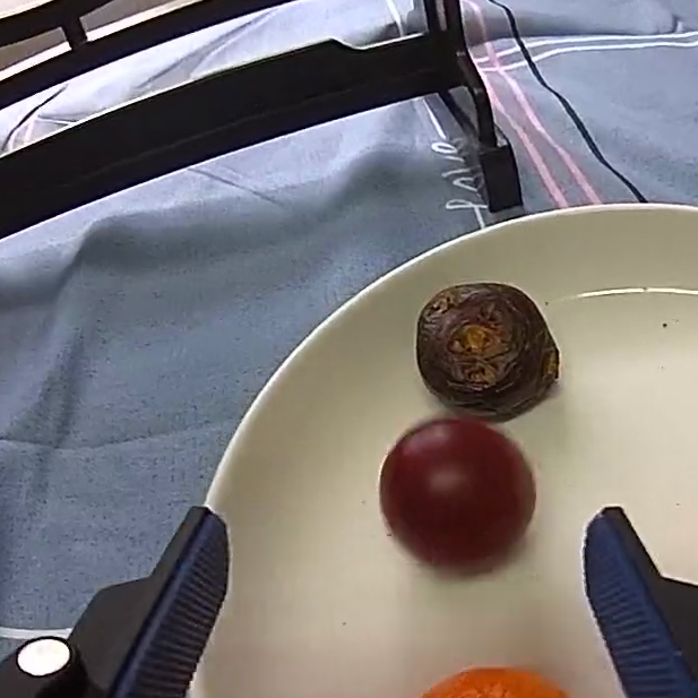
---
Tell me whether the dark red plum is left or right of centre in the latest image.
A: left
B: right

B

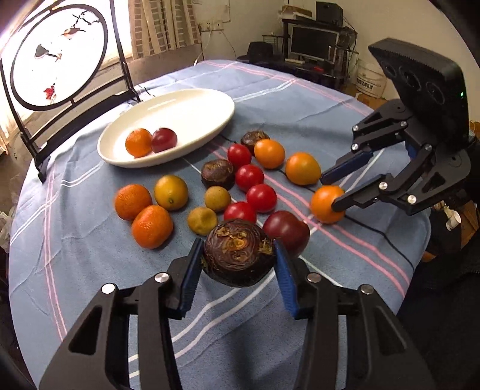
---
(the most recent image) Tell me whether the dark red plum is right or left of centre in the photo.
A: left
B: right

A

